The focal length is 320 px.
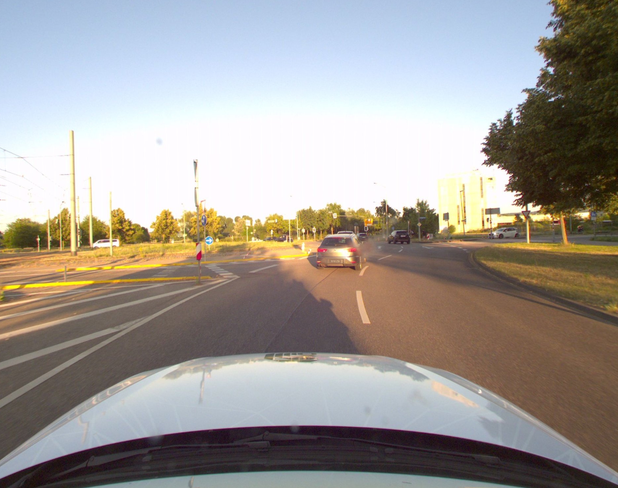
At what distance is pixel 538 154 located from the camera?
36.1 feet

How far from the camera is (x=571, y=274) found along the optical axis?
413 inches

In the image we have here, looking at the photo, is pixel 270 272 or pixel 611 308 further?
pixel 270 272

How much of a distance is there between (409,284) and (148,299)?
22.5ft

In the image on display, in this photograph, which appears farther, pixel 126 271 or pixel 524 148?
pixel 126 271

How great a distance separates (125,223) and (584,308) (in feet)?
270

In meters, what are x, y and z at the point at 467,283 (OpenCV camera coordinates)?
(4.50, 1.10, 9.63)

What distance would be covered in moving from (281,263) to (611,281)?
36.4 feet

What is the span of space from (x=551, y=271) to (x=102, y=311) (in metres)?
12.9

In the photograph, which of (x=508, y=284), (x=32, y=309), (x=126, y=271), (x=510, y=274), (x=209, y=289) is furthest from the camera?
(x=126, y=271)

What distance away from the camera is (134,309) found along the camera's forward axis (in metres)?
6.24

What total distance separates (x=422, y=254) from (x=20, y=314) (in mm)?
18728

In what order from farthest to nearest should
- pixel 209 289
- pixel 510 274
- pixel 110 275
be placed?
pixel 110 275, pixel 510 274, pixel 209 289

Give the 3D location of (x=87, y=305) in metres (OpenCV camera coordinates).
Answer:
(-4.74, 1.29, 6.51)

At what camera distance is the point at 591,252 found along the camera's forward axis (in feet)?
65.4

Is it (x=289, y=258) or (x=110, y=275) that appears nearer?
(x=110, y=275)

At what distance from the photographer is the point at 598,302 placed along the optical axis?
6.58 metres

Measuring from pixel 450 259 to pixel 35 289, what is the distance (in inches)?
656

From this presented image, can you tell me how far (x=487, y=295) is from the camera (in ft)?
25.8

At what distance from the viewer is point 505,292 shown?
8206 mm

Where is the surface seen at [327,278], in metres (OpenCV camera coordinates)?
(0.55, 1.11, 10.62)

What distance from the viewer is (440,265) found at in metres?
14.3

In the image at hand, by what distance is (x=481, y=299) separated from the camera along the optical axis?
729cm
